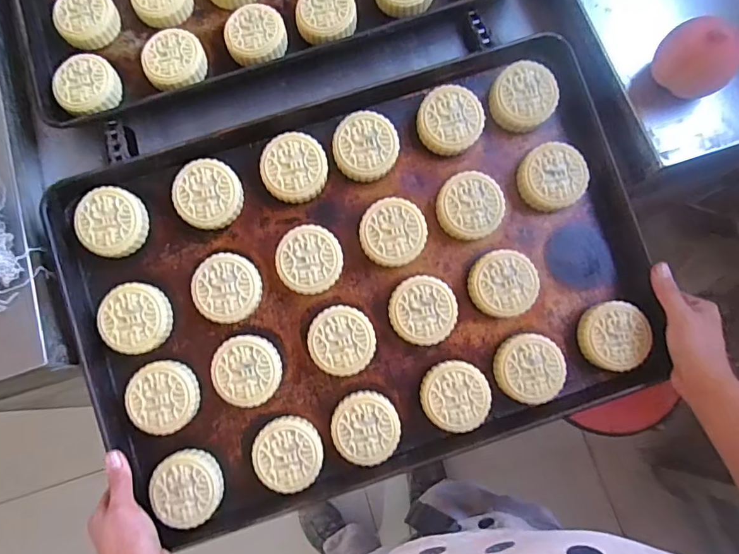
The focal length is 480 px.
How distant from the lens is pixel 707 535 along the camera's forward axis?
113.7 cm

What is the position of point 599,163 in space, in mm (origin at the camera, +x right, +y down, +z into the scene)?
(252, -125, 532)

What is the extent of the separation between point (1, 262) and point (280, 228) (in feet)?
0.90

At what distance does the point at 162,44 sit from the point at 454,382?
1.654 ft

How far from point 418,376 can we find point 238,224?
0.26m

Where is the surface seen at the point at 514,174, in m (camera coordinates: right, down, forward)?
(0.163, -0.116, 0.544)

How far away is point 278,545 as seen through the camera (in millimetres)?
1212

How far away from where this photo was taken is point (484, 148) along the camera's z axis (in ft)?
1.80

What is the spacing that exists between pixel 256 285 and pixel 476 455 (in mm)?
992

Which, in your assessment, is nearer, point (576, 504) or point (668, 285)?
point (668, 285)

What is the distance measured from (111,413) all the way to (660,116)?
65.0cm

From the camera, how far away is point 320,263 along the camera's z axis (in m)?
0.50

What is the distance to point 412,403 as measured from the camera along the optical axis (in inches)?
20.43

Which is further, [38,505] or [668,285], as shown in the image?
[38,505]

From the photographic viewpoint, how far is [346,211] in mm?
536

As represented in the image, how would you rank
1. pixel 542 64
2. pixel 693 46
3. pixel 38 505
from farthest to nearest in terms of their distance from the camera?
1. pixel 38 505
2. pixel 542 64
3. pixel 693 46

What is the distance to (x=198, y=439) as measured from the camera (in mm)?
514

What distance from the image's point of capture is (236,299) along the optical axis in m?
0.50

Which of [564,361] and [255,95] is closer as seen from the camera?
[564,361]

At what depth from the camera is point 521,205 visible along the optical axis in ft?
1.80

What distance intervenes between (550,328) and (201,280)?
0.38m

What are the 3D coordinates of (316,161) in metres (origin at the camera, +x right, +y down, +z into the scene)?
(-0.058, -0.124, 0.514)

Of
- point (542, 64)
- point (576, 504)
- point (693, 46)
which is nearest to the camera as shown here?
point (693, 46)
